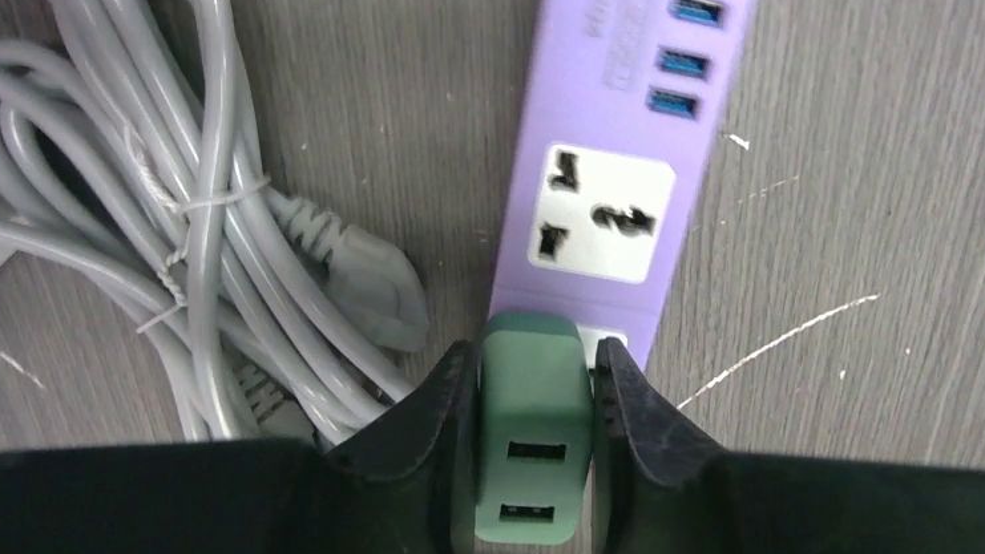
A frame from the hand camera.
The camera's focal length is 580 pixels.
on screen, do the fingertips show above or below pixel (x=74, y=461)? Above
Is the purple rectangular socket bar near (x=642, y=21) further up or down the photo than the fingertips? Up
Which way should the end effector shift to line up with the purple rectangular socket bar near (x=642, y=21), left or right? Right
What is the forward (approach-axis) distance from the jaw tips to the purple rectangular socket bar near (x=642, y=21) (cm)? About 5.0 centimetres
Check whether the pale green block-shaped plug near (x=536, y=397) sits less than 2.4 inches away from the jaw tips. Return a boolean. True
